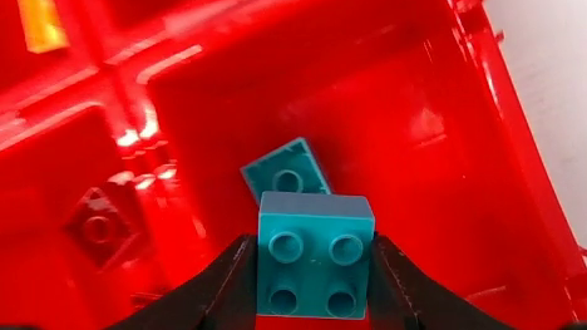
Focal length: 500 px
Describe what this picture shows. A gripper holds a teal toy brick over a red tray with compartments, where another teal brick, a red brick and a yellow piece are lying.
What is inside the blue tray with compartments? The tray is red, and holds toy bricks.
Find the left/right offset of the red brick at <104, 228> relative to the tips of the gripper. 10.0 cm to the left, roughly.
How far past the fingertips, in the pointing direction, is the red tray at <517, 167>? 2.3 cm more.
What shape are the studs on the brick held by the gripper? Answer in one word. Round
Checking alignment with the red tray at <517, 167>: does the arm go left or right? Right.
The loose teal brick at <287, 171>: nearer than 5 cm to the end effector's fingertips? No.
